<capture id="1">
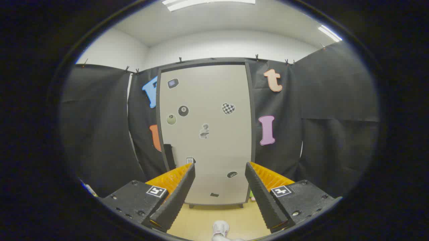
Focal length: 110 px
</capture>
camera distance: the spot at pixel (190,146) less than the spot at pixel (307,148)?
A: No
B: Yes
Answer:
B
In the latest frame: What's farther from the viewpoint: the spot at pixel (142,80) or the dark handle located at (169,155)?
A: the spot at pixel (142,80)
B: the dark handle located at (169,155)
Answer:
A
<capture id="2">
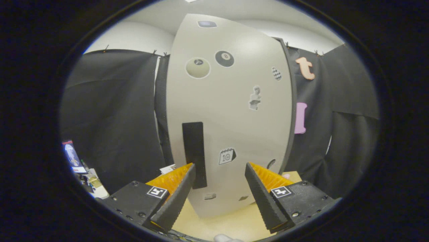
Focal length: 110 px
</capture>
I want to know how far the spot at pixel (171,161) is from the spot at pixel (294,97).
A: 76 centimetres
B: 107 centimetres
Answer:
B
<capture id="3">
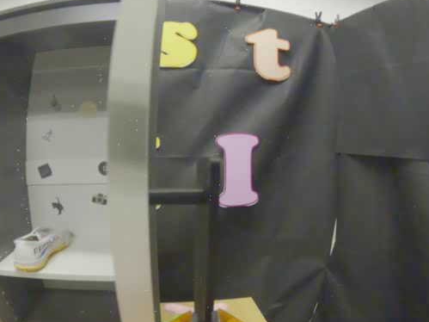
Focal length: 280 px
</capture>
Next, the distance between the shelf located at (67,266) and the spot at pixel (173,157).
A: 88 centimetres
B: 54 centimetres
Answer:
B
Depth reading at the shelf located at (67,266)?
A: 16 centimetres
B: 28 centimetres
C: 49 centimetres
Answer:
C
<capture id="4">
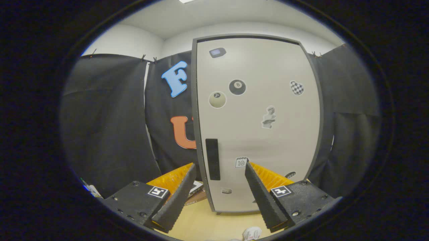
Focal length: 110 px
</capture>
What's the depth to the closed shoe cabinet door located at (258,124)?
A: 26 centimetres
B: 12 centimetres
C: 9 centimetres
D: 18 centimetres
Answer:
A
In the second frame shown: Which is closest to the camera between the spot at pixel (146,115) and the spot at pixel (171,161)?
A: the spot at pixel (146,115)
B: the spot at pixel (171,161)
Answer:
A
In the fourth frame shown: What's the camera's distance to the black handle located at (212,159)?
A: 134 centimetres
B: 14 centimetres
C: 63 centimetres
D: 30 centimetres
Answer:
D
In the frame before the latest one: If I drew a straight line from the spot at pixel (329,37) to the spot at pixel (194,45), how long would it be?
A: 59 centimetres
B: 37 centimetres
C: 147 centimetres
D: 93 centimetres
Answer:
A
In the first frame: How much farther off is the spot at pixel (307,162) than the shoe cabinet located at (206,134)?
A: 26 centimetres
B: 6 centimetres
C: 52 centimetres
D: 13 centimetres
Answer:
A
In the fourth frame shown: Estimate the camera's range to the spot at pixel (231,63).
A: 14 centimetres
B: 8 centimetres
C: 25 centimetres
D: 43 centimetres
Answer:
C
